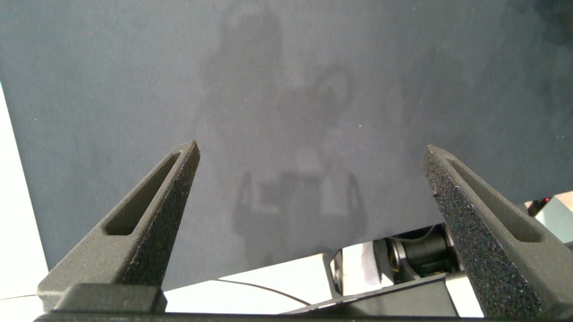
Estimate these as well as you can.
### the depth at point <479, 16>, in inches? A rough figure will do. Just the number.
12

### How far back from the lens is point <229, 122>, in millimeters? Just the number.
301

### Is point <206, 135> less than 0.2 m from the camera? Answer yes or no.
No.

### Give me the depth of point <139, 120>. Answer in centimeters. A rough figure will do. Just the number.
30

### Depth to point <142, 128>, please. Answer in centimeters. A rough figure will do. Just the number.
30

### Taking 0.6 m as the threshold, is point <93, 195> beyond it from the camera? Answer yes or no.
No.

